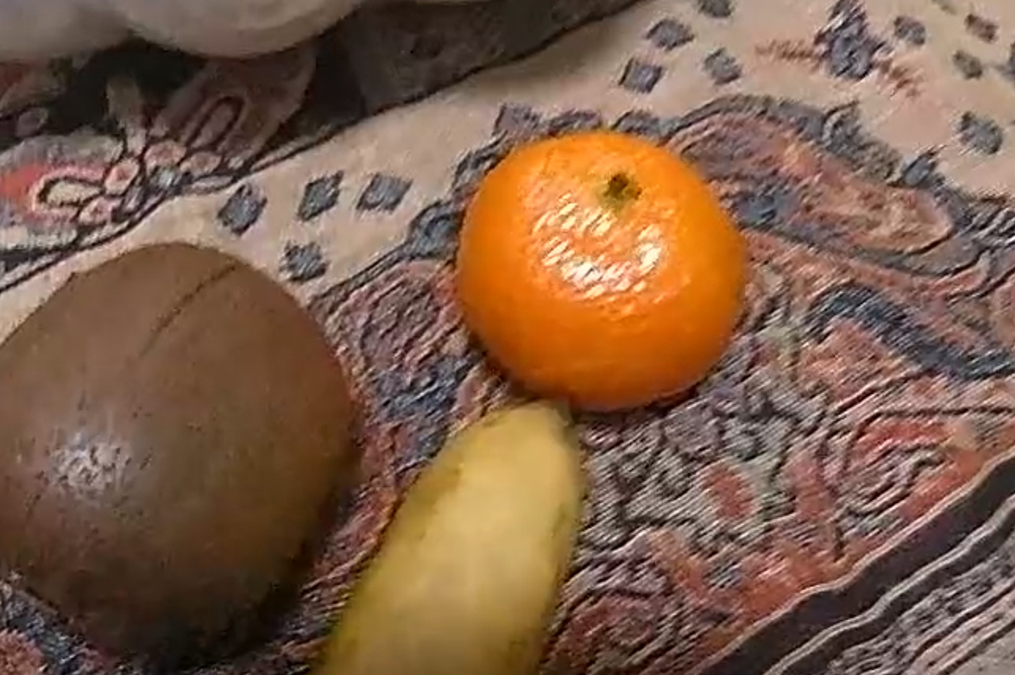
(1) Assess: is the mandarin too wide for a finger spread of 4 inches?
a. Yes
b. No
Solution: b.
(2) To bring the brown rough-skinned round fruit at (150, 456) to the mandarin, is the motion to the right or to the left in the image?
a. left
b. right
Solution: b.
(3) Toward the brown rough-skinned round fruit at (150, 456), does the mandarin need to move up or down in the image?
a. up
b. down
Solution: b.
